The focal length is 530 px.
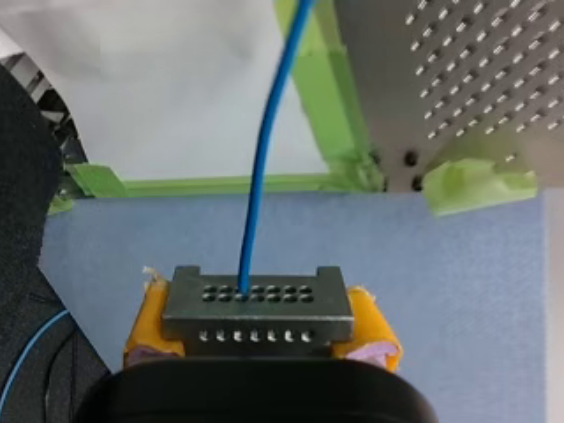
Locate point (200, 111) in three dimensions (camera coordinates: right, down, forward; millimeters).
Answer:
(-70, -85, 455)

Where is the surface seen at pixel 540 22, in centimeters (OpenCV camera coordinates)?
(15.1, -11.1, 32.5)

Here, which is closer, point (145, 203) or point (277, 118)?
point (277, 118)

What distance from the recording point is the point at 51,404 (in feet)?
2.543

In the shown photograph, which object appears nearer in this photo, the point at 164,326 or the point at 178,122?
the point at 164,326

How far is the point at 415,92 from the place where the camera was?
1.262ft

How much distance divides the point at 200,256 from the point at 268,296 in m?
0.532

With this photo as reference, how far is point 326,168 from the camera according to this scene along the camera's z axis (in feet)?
1.551

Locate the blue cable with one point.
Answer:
(259, 166)

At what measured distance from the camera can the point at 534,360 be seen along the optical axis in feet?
1.995

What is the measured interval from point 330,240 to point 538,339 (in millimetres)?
249

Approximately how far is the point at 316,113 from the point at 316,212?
0.154 m

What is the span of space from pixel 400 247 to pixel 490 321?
0.136 meters

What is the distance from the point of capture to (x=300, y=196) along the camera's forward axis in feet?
1.769

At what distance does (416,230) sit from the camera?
54.0cm

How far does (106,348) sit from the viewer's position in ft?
2.669

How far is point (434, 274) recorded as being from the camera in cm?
57.1

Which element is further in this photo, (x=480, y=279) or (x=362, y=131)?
(x=480, y=279)

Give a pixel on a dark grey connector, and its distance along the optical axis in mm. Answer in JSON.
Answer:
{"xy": [258, 305], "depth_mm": 115}
